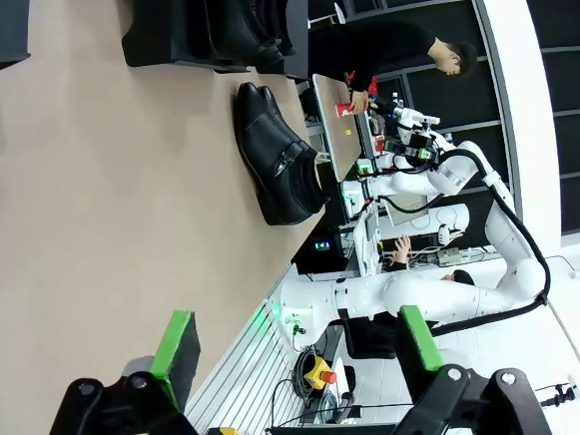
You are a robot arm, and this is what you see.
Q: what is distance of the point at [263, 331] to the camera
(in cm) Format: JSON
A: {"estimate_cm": 87}
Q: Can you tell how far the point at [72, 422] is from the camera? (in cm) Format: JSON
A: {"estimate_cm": 8}
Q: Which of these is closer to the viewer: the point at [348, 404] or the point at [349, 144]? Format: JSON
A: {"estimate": "point at [348, 404]"}
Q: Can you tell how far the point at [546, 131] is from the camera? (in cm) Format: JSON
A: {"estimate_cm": 371}
